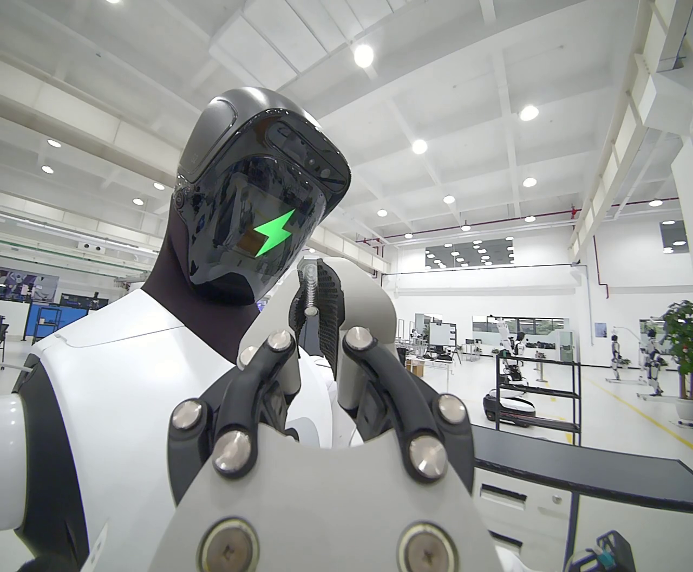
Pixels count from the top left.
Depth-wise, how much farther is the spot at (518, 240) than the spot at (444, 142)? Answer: 202 centimetres
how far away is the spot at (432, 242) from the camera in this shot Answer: 724 centimetres
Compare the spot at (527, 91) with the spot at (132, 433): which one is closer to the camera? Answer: The spot at (132, 433)
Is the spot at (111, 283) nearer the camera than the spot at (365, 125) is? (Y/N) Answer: N
